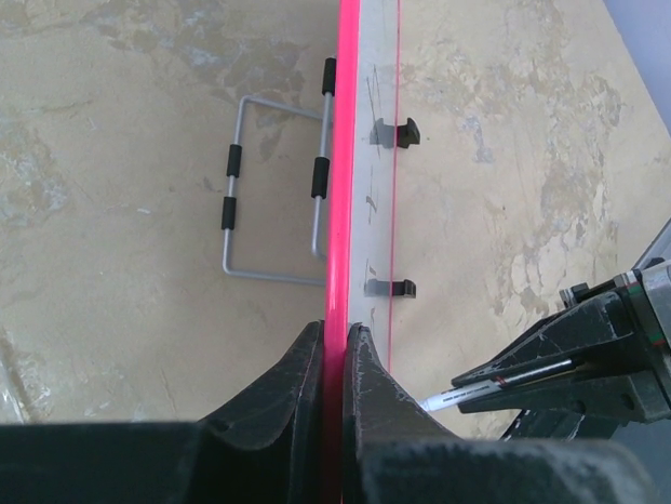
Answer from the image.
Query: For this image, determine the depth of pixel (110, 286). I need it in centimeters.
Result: 34.4
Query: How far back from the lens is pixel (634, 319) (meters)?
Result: 0.205
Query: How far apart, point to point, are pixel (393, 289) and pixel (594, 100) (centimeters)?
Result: 41.8
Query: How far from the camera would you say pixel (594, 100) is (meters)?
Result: 0.607
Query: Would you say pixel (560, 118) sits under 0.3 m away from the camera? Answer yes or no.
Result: no
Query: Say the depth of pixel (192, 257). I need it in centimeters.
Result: 37.0
